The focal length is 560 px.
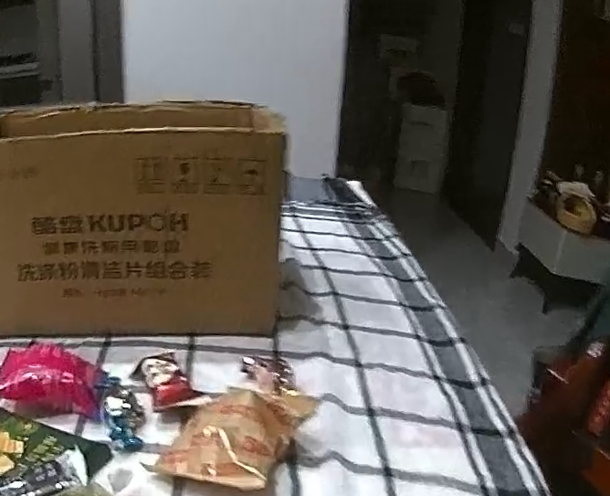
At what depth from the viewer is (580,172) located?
2.477 m

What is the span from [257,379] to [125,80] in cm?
135.1

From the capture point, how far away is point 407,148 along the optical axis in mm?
3699

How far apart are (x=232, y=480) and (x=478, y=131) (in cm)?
334.6

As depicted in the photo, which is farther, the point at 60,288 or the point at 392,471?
the point at 60,288

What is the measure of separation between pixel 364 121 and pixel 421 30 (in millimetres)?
791

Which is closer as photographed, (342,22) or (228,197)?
(228,197)

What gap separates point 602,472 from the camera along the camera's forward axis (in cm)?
48.1

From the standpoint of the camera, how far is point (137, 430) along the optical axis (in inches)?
11.73

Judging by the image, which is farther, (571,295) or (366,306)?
(571,295)

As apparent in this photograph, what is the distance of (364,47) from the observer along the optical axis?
12.505 feet

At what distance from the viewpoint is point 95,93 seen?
155.7cm

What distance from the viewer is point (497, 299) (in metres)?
2.377

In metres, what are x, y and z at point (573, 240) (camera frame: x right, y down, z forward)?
(1.124, -0.101, 2.184)

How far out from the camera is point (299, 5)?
4.818ft

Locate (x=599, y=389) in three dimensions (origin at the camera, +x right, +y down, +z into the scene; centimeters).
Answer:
(30.7, 11.8, 51.0)

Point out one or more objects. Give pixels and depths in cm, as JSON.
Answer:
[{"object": "open cardboard box", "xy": [115, 233], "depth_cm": 35.5}, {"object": "pink bag", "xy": [47, 379], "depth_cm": 28.9}, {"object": "tan bag", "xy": [238, 445], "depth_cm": 25.7}, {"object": "green chip bag", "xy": [19, 448], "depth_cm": 25.6}]

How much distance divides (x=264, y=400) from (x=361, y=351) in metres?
0.143
